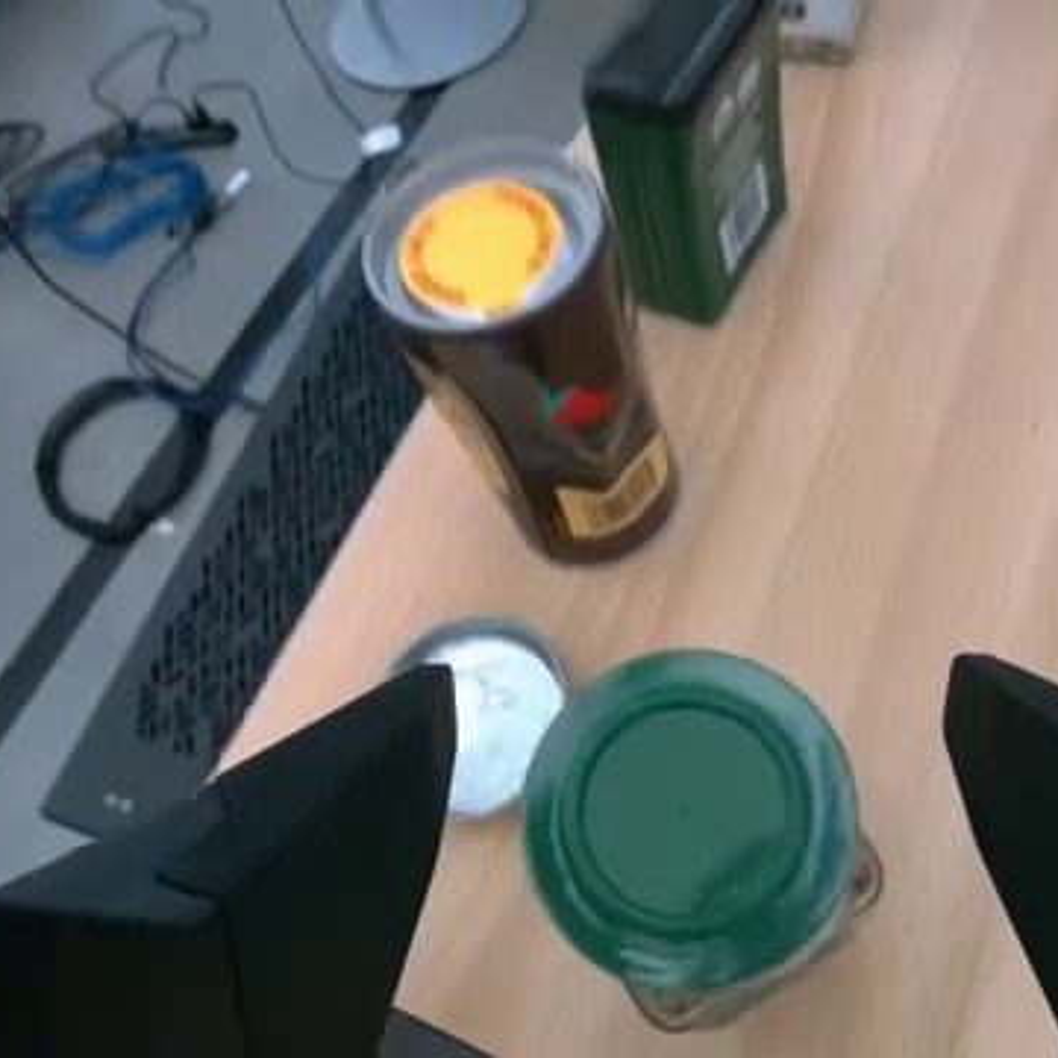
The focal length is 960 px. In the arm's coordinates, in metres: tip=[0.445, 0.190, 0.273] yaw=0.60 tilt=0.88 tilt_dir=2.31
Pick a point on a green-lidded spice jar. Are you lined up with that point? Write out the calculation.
Green-lidded spice jar: pixel (700, 853)
Where the gripper would land if it went straight down: (728, 756)
Error right in the image ≈ -0.004 m
Error up in the image ≈ -0.013 m
Image right, in the arm's axes = (cos(yaw), sin(yaw)) = (cos(0.60), sin(0.60)) = (0.825, 0.565)
Image up, in the arm's axes = (-sin(yaw), cos(yaw)) = (-0.565, 0.825)
Move = error right × image right + error up × image up = -0.004 × (0.825, 0.565) + (-0.013) × (-0.565, 0.825) = (0.004, -0.013) m
Goal = tip + move = (0.445, 0.190) + (0.004, -0.013) = (0.449, 0.177) m
Distance to move = √(0.004² + (-0.013)²) = 0.014 m
Lined up (within 0.02 m)? 0.014 < 0.02, so yes
